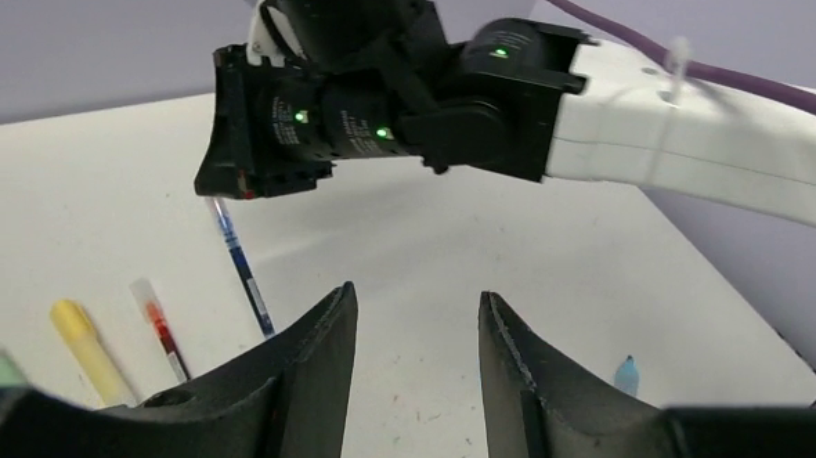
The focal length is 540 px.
The gripper needs to line up with the red pen; what side-to-side move does that take?
Options: 27.0cm left | 27.0cm right
Answer: 27.0cm left
What forward distance along the gripper's pointing direction separates the fingertips from the yellow marker?
Options: 8.0cm | 14.8cm
Answer: 14.8cm
Do you need to move left to be aligned with the yellow marker?
Options: Yes | No
Answer: Yes
In gripper-forward terms, how far away is the red pen from the tips?
Options: 13.5cm | 19.0cm
Answer: 19.0cm
